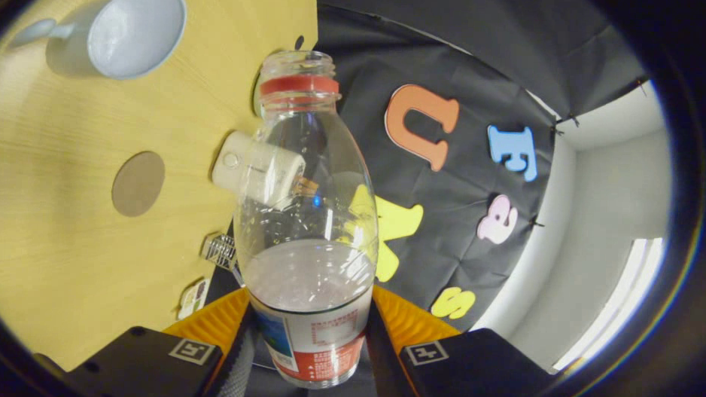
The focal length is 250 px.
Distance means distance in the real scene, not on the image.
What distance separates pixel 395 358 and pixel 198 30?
1.310 feet

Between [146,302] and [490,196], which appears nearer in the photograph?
[146,302]

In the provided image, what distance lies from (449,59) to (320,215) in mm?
1141

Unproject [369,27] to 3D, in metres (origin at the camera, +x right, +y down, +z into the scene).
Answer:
(0.109, -0.798, 0.781)

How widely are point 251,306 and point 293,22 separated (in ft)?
2.266

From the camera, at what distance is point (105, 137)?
0.146 meters

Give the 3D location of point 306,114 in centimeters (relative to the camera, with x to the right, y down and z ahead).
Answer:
(-1.7, -3.8, 9.1)

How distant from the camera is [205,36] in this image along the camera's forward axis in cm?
21.8

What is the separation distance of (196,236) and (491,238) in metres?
1.185

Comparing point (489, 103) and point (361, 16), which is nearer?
point (361, 16)

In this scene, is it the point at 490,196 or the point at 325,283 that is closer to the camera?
the point at 325,283

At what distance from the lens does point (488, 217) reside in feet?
3.366

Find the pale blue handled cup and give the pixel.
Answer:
[135, 30]

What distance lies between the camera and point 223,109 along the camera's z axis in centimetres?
39.4

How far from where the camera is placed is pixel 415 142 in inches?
35.19

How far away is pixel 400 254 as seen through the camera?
3.079 ft

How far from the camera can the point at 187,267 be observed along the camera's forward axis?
1.591ft

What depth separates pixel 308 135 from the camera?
89 mm
